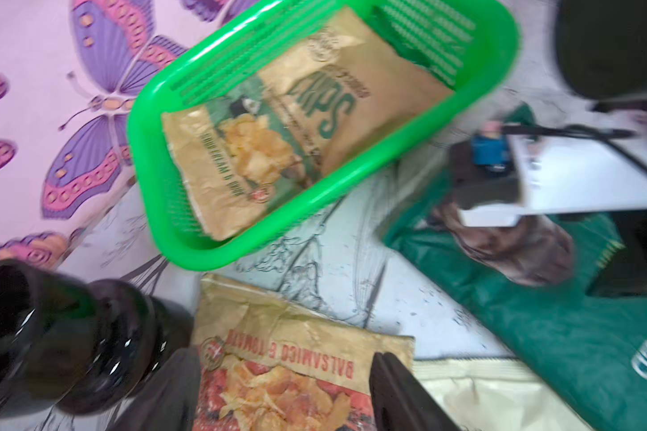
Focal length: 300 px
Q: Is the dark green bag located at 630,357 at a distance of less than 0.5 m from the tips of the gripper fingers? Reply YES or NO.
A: YES.
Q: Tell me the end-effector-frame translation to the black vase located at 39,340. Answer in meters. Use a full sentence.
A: Measured from the fingertips in the gripper's frame, the black vase located at 39,340 lies 0.147 m left, 0.064 m down and 0.061 m forward.
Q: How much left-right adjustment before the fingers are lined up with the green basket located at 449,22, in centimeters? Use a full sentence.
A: The left-right offset of the green basket located at 449,22 with respect to the end effector is 15.9 cm right.
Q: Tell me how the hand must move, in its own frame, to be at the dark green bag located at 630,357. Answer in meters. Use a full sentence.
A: In the gripper frame, the offset from the fingertips to the dark green bag located at 630,357 is 0.228 m right, 0.090 m down and 0.069 m forward.
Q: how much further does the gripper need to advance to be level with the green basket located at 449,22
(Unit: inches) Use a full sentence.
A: The axial distance from the jaws to the green basket located at 449,22 is 10.7 in.
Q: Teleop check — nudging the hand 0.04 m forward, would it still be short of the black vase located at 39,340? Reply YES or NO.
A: YES.
